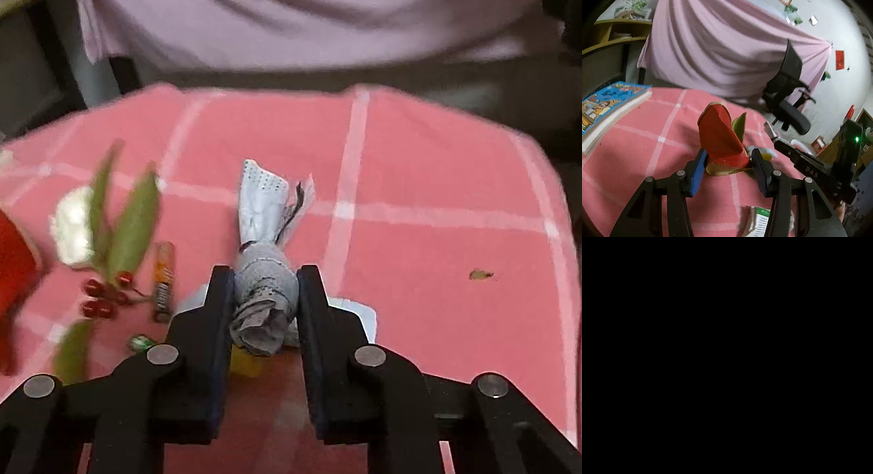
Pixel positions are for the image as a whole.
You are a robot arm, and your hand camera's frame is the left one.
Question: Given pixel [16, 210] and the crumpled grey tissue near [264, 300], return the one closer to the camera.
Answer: The crumpled grey tissue near [264, 300] is closer to the camera.

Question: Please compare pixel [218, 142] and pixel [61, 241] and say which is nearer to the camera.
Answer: Pixel [61, 241], I think.

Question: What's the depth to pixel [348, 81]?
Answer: Its depth is about 96.2 cm.

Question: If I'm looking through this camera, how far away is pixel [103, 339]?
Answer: About 15.4 cm.

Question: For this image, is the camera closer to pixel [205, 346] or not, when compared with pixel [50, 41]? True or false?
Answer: true

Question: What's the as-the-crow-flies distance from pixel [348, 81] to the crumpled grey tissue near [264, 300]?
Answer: The distance is about 96.1 cm.

